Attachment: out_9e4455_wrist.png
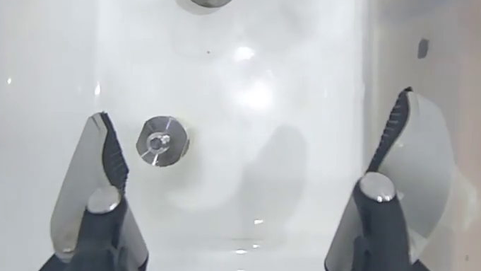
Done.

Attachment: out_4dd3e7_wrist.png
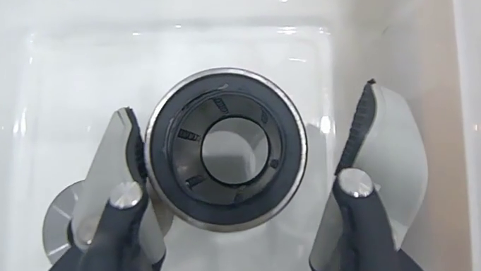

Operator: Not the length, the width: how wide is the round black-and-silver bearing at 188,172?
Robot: About 1.9 inches.
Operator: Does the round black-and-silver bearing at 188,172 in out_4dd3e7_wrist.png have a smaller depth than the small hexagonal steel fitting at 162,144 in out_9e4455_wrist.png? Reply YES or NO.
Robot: YES.
